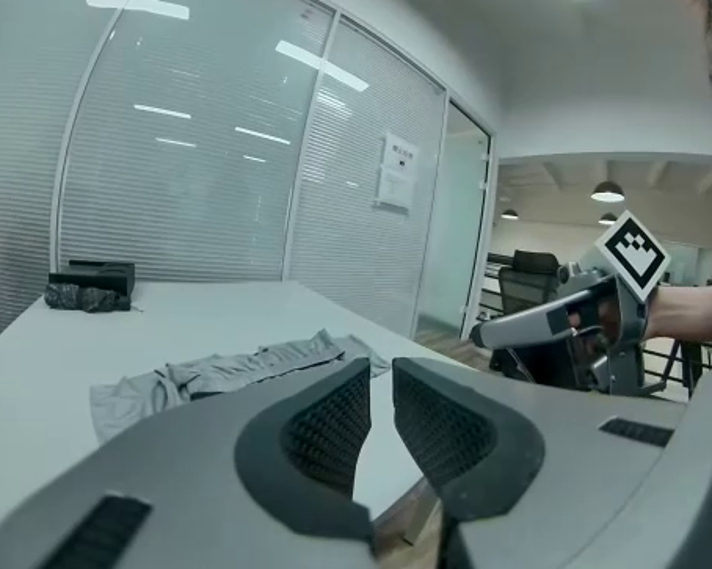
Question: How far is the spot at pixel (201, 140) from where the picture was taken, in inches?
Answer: approximately 31.2 in

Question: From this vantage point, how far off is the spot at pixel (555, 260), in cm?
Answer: approximately 125.4 cm

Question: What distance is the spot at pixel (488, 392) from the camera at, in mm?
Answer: approximately 75 mm

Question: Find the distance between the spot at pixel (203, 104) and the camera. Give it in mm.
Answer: approximately 738 mm

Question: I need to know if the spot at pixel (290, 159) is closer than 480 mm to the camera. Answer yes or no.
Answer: no

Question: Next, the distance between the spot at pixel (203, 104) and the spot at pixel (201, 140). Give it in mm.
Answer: approximately 162 mm

